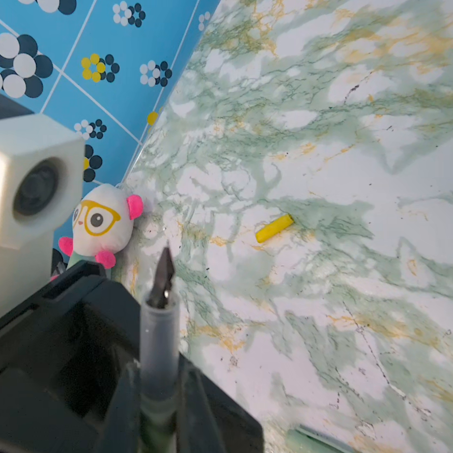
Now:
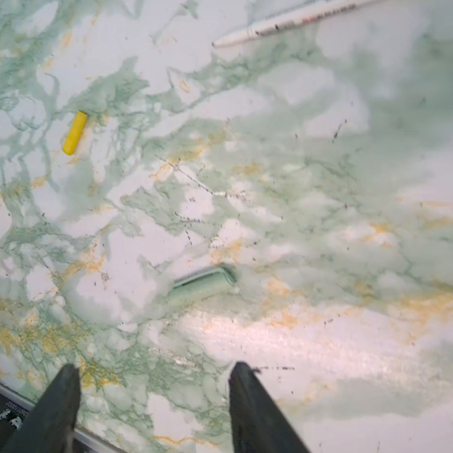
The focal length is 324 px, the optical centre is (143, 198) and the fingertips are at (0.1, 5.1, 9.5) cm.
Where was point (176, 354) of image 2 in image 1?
out of view
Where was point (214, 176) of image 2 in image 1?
[400, 370]
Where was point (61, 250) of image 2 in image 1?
[206, 308]
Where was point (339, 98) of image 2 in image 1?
out of view
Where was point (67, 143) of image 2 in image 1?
[262, 231]
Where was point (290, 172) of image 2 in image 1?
out of view
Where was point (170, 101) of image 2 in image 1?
[388, 268]
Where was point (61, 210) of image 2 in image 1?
[225, 277]
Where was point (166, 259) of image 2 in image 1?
[303, 399]
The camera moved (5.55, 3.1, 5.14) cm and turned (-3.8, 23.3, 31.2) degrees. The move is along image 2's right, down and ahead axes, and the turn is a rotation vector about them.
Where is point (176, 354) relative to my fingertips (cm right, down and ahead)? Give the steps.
Match in image 1: out of view, so can't triangulate
Estimated depth ≈ 27.7 cm
Right of the camera ≈ 2.8 cm
Down from the camera ≈ 12.5 cm
From the fingertips = (right, down, depth) - fingertips = (2.8, 12.5, 27.7) - (0.1, 5.1, 9.5) = (2.7, 7.4, 18.2) cm
Between the fingers? no
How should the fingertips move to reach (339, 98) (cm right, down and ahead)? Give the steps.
Match in image 1: out of view, so can't triangulate
Estimated depth ≈ 20.9 cm
Right of the camera ≈ 12.6 cm
Down from the camera ≈ -6.0 cm
From the fingertips = (right, down, depth) - fingertips = (12.6, -6.0, 20.9) - (0.1, 5.1, 9.5) = (12.5, -11.1, 11.4) cm
Between the fingers? no
